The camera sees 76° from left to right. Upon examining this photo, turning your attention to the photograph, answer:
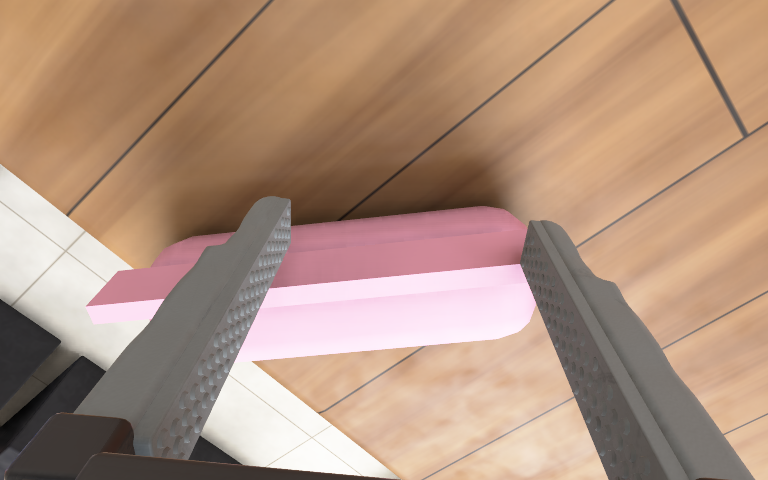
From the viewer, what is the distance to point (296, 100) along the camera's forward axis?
219 millimetres

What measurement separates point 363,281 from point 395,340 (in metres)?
0.056

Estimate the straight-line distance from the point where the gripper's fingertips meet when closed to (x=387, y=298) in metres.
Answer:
0.049

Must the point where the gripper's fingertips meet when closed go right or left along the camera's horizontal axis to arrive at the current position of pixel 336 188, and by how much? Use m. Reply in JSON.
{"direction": "left", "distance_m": 0.031}

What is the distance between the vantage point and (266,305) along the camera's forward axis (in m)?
0.179

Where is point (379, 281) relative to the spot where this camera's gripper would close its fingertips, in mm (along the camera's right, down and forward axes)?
(-10, 18, 7)

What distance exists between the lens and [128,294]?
0.604 feet

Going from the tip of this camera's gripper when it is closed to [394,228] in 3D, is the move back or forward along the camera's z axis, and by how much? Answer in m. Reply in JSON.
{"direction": "forward", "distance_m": 0.048}

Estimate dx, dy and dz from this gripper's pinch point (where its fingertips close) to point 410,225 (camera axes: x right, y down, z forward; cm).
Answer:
(0.4, -0.3, 4.8)

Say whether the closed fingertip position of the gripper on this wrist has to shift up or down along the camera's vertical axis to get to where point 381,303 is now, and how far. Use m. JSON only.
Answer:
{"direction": "down", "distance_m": 0.030}

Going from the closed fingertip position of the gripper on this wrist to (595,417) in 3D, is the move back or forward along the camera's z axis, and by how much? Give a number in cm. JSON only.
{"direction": "back", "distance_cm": 6.7}

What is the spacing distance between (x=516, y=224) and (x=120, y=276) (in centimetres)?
16.4

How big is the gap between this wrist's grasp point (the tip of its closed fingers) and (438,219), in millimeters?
53

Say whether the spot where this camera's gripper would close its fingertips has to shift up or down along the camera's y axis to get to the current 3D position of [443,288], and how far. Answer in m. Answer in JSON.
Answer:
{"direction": "down", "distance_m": 0.020}

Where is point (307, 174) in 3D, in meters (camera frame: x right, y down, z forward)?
(-0.036, -0.031, 0.236)

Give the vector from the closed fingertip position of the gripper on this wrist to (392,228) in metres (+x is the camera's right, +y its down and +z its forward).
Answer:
(-0.004, -0.002, 0.048)

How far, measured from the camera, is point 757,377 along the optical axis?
29.3 centimetres

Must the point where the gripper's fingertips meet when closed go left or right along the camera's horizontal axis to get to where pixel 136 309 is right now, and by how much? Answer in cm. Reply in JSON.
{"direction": "left", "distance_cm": 9.8}

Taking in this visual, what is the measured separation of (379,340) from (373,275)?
5.5cm

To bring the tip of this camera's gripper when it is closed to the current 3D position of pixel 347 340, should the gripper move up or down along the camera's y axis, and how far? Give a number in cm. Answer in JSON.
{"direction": "down", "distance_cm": 4.7}
